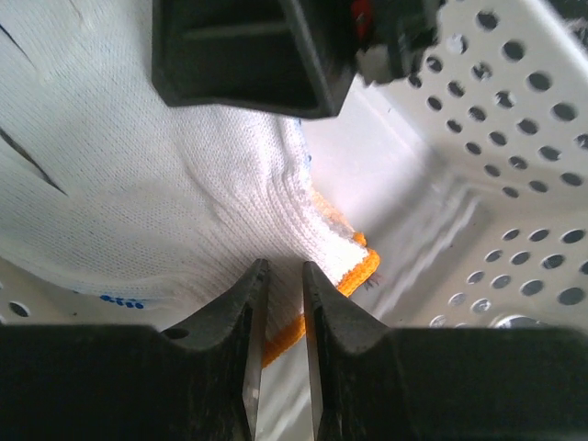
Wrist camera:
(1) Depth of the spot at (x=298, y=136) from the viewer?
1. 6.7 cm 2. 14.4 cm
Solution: 2
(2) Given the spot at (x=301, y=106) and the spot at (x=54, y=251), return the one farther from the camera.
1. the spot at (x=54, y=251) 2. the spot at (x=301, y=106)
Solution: 1
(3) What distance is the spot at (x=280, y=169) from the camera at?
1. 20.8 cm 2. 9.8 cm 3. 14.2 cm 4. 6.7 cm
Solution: 3
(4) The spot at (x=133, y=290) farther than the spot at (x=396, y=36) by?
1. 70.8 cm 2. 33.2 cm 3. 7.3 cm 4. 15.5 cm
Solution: 3
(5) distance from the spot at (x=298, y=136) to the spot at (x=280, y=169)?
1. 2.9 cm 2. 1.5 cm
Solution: 2
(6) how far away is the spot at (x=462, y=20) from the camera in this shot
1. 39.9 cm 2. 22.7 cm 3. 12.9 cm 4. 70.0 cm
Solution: 3
